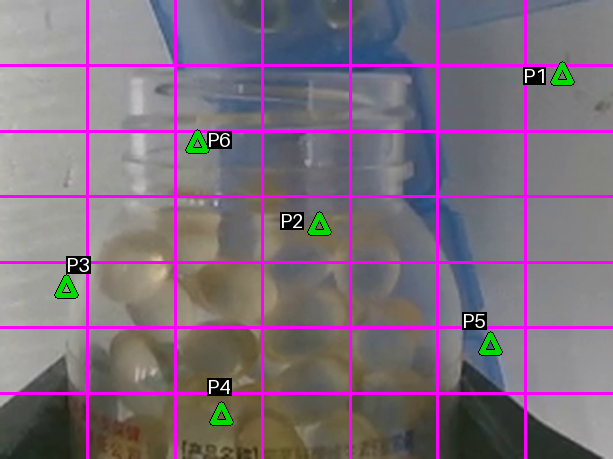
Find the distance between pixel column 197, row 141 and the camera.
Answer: 10.3 centimetres
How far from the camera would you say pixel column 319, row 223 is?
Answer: 10.4 centimetres
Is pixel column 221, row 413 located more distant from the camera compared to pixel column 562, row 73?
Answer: Nope
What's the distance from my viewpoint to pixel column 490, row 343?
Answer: 18.5 centimetres
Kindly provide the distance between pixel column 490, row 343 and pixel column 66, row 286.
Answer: 8.9 centimetres
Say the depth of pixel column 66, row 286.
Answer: 19.2 centimetres
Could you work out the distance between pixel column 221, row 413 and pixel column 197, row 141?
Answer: 3.0 centimetres
